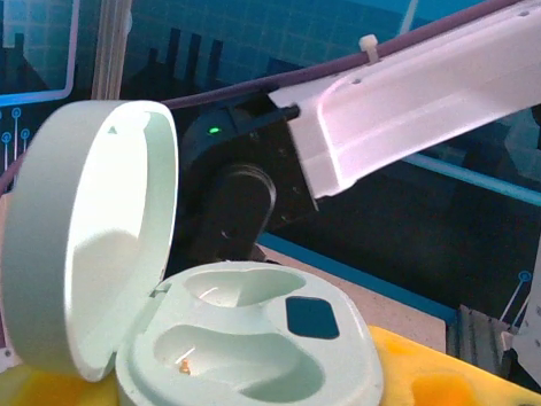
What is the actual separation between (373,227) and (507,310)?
236mm

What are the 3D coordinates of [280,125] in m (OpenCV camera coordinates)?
(0.005, -0.038, 0.217)

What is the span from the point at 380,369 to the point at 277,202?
162mm

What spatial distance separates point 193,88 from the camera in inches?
31.40

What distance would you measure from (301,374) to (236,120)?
18.2cm

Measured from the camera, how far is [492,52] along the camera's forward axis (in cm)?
23.3

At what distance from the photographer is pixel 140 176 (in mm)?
105

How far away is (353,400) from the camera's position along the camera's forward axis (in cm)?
6.4

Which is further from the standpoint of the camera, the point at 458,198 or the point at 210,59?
the point at 210,59

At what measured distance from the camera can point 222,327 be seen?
0.259 ft

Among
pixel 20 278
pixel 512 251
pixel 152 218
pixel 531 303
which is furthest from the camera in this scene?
pixel 512 251

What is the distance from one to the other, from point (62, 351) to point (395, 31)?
694 mm

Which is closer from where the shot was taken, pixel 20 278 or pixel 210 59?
pixel 20 278

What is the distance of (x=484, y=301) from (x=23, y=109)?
804 mm

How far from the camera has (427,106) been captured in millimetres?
239

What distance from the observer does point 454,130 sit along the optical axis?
24.7 cm

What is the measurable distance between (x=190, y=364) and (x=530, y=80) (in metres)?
0.243

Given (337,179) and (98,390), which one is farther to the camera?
(337,179)

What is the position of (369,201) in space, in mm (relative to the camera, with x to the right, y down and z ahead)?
(162, -3, 747)

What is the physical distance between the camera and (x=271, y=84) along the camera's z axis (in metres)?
0.269

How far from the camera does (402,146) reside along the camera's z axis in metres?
0.244

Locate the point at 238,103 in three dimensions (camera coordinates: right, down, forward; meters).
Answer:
(-0.019, -0.059, 0.264)

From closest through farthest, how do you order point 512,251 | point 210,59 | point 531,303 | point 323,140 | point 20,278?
1. point 20,278
2. point 323,140
3. point 531,303
4. point 512,251
5. point 210,59
